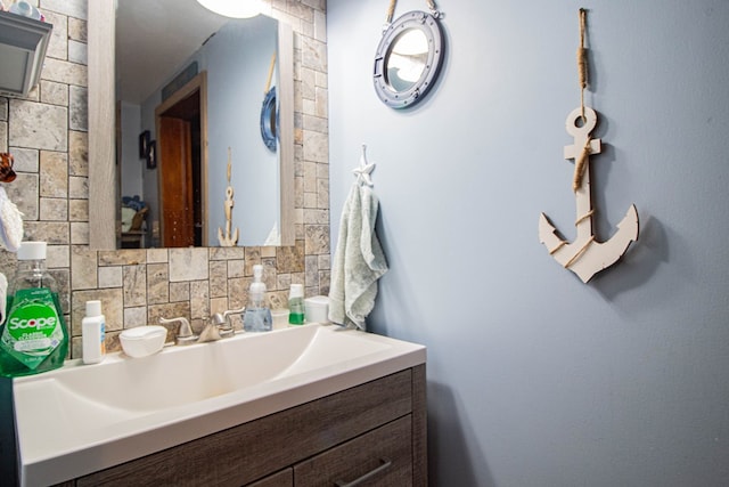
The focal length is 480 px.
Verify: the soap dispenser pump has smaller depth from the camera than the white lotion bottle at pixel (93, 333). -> no
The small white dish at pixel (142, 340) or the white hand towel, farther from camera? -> the white hand towel
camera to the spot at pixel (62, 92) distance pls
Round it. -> 108 cm
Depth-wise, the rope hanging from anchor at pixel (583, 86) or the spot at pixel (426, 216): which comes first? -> the rope hanging from anchor at pixel (583, 86)
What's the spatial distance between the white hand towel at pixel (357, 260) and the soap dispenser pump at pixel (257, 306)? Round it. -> 30 cm
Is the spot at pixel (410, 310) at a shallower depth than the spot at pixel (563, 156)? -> no
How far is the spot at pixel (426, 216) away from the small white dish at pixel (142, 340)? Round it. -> 75 cm
